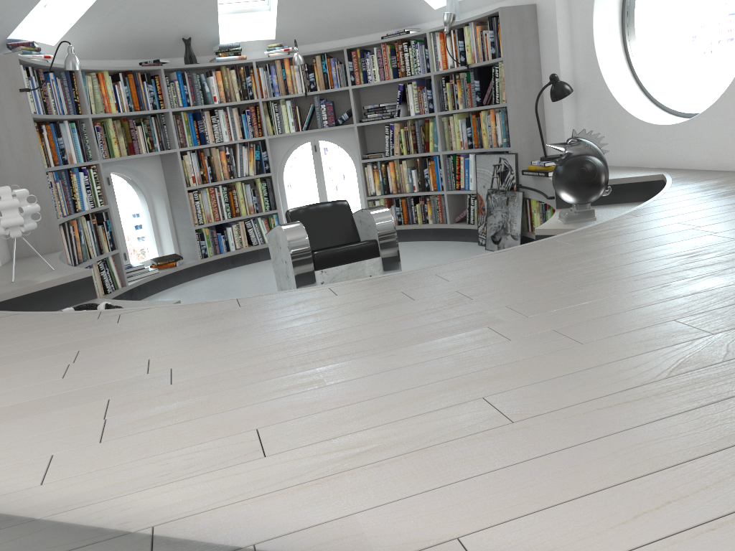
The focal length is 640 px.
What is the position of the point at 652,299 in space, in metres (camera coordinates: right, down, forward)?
(0.82, 0.12, 1.83)

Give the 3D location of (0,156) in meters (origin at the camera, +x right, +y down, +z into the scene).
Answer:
(-2.51, -0.69, 4.35)

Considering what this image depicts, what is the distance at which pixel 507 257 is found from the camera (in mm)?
2543

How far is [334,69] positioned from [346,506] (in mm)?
5951

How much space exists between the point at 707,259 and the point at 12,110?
429 centimetres

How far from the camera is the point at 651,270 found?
6.90 ft

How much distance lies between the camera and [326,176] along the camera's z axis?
3196 centimetres

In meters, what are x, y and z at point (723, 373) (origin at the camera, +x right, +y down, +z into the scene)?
(0.74, 0.24, 1.32)

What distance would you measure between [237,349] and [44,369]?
0.61 meters

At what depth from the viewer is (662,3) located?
2924 cm

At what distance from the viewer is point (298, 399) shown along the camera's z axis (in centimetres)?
149

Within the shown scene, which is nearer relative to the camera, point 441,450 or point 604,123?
point 441,450

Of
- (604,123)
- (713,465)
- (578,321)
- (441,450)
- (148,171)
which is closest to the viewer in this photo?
(713,465)

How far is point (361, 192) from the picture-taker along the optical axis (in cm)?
723

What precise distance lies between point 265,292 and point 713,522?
15.5ft

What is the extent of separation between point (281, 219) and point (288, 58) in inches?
68.1

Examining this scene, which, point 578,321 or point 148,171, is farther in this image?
point 148,171

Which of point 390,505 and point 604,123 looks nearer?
point 390,505

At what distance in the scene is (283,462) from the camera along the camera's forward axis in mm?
1212

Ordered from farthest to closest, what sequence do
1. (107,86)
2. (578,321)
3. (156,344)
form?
(107,86), (156,344), (578,321)

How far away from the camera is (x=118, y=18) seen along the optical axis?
5507 millimetres

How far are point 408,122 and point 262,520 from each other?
573 cm

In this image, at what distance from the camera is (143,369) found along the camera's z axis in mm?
1834
